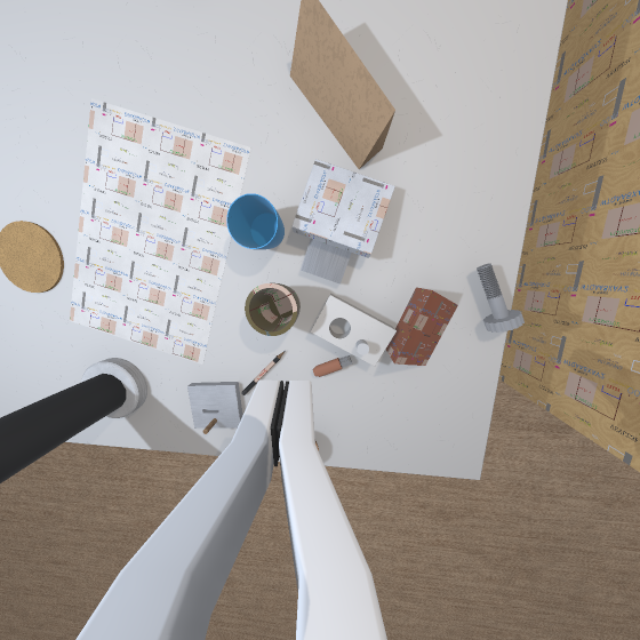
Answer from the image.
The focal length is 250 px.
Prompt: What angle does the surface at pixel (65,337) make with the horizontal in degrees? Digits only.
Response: 0

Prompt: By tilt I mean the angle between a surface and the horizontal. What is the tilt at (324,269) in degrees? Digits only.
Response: 0

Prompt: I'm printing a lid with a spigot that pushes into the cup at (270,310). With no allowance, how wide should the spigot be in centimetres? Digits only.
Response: 4.9

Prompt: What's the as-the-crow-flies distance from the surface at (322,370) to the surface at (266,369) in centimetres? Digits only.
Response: 8.0

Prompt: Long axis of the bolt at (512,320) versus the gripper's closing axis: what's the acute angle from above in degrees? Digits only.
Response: 64

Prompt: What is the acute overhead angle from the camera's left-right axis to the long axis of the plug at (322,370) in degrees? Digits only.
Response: 23

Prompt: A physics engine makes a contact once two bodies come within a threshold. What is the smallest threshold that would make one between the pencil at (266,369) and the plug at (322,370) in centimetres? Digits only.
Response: 4.6

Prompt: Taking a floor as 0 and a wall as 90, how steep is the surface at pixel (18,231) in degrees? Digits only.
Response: 0

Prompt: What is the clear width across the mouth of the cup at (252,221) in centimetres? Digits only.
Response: 5.4

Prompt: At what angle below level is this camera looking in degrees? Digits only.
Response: 78

